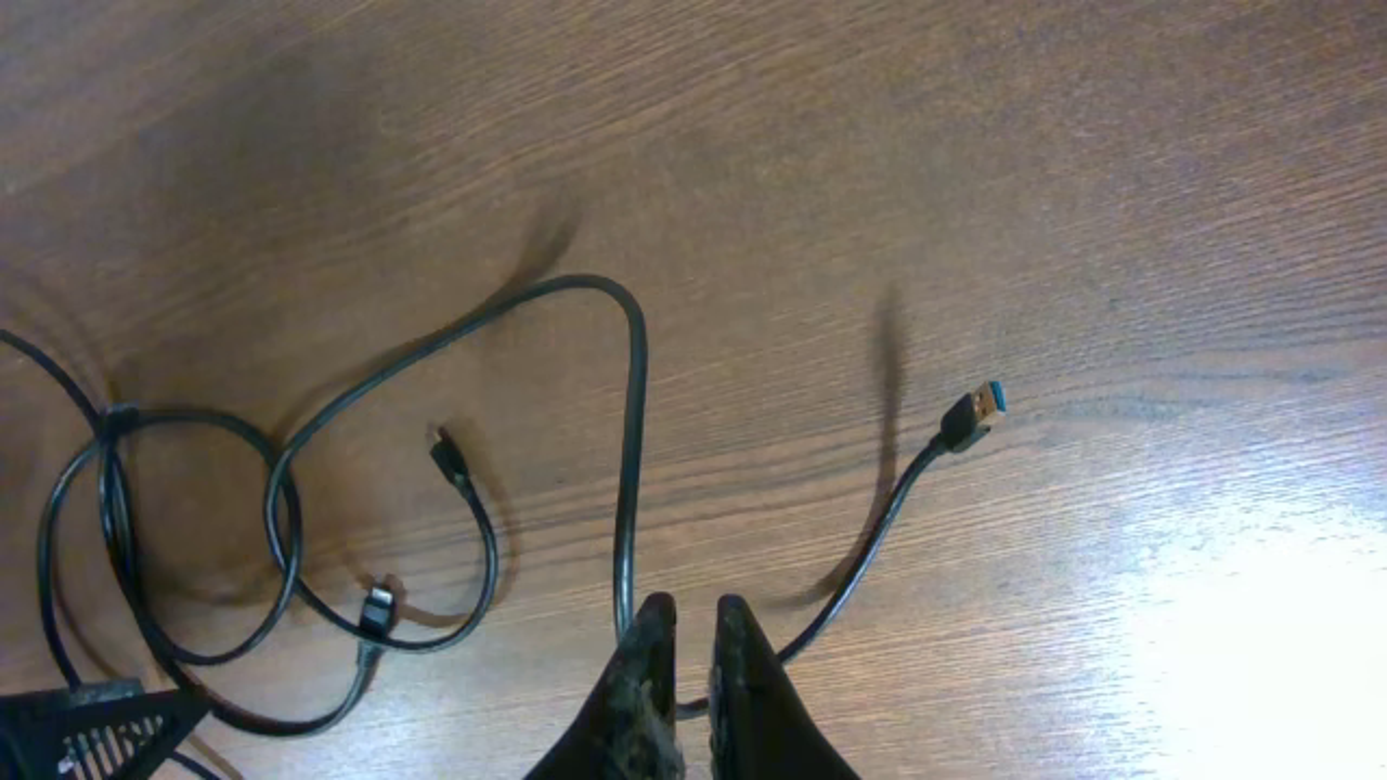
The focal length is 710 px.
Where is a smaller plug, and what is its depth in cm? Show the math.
Location: (980, 410)
Opposite edges: (942, 444), (1002, 390)
Apparent size = sqrt((1002 - 942)^2 + (444 - 390)^2) = 81 px
Actual size: about 3.1 cm
Distance from the camera = focal length * actual size / apparent size = 710 * 3.1 / 81 = 27.2 cm
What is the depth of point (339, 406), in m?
0.355
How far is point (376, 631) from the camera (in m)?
0.371
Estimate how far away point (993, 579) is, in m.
0.295
